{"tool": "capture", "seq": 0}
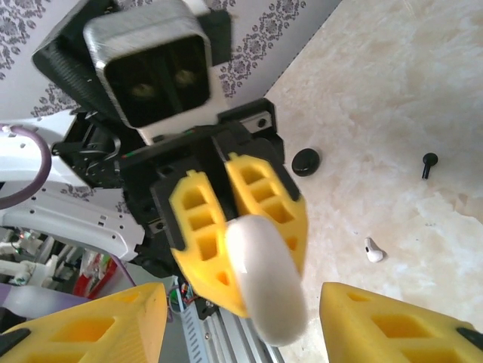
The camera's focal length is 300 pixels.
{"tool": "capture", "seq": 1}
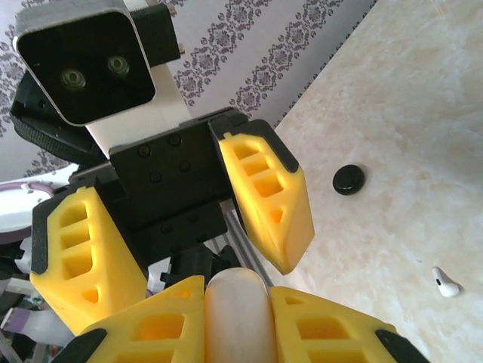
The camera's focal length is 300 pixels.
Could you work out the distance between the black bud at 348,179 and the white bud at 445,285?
18.4 centimeters
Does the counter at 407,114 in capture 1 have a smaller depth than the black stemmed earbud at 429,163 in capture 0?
No
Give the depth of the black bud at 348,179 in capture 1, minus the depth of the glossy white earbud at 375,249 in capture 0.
9.2 centimeters
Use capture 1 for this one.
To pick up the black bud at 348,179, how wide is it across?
4.7 centimeters
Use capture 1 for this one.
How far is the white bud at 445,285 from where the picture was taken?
30.2 centimeters
